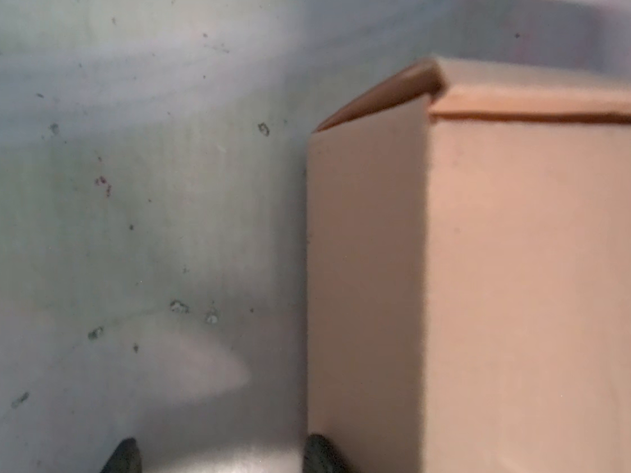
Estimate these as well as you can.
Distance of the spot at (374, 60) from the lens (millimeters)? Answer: 113 mm
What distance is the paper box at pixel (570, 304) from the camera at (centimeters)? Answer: 8.3 cm
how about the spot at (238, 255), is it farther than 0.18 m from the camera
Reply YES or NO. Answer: NO
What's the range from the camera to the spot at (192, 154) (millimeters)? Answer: 91 mm
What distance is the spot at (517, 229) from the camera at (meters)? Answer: 0.078 m
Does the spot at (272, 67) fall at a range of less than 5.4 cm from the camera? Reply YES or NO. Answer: NO
